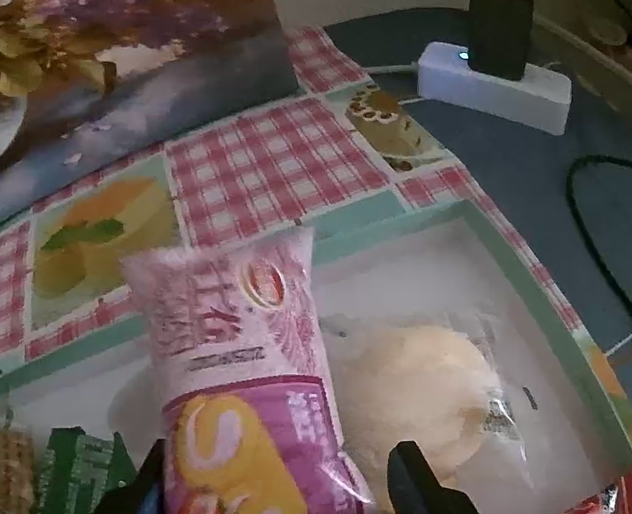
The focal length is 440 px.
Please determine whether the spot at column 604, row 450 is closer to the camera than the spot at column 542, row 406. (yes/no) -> Yes
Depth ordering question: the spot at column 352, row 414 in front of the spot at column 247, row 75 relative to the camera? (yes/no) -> Yes
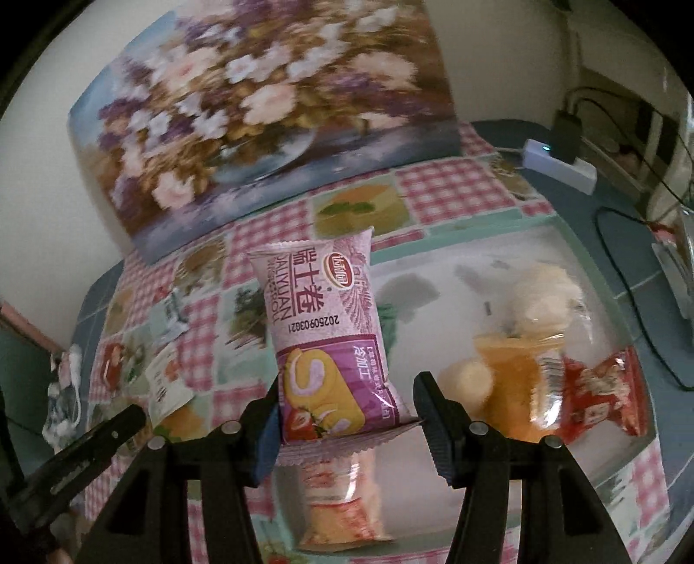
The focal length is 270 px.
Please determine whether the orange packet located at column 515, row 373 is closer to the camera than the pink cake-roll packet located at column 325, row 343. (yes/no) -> No
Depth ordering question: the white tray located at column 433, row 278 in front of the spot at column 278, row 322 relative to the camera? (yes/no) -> No
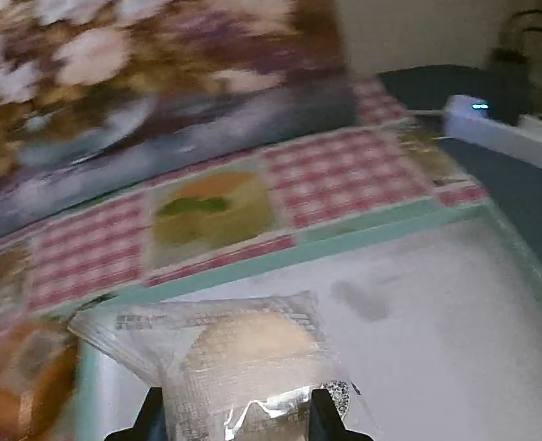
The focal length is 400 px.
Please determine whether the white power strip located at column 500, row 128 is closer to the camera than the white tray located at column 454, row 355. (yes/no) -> No
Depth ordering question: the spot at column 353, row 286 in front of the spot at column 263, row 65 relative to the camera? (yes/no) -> Yes
